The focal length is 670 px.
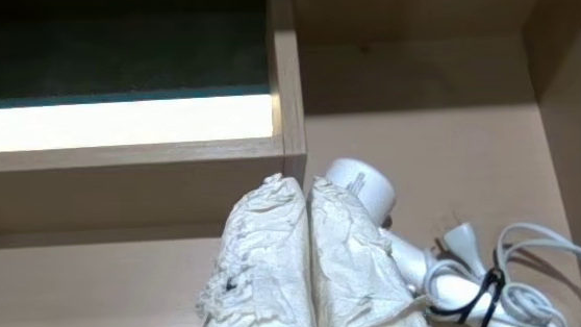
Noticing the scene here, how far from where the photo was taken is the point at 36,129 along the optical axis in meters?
0.677

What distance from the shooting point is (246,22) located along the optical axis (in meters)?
0.764

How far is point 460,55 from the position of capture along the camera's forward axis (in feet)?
2.278

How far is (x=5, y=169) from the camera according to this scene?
19.29 inches

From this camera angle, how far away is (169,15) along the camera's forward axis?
2.508 ft

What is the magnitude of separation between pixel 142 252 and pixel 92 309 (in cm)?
6.6

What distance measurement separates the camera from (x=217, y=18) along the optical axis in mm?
765

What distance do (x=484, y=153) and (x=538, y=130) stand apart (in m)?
0.059

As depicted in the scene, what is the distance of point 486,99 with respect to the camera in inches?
26.41

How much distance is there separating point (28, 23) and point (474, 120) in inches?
19.18

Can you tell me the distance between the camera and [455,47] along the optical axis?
2.295 feet

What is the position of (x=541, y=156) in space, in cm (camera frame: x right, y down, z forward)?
(23.1, -0.4, 64.2)

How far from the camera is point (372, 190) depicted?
554 mm

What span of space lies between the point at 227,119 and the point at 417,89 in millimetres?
189

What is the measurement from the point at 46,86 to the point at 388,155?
14.25 inches

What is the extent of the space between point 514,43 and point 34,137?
49.0cm

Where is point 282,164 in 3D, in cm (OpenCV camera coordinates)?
(-0.7, 0.2, 51.9)

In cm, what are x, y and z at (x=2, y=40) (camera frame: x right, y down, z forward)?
(-31.5, -13.4, 73.6)
